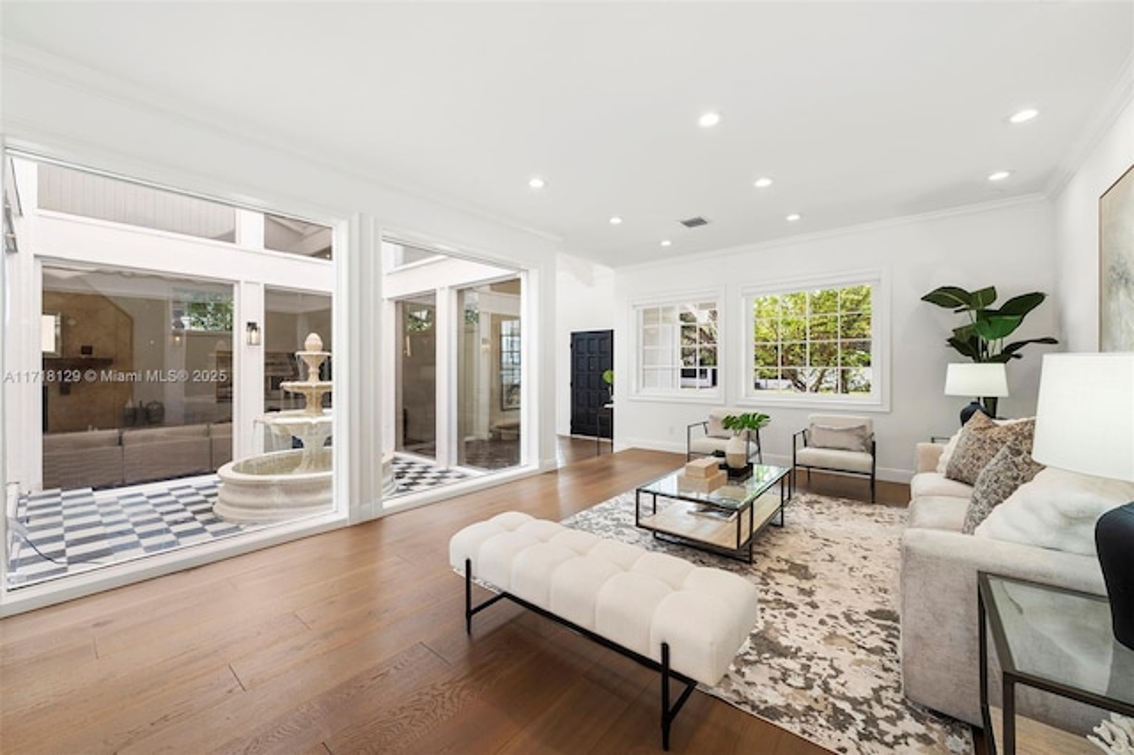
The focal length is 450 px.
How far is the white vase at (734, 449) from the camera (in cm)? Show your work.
Edge pixels: (736, 434), (736, 469)
Real size ≈ 27.5 cm
Size in the image = 469 - 434 = 35 px
Distance from the camera = focal length · real size / size in the image = 450 · 27.5 / 35 = 353.6 cm
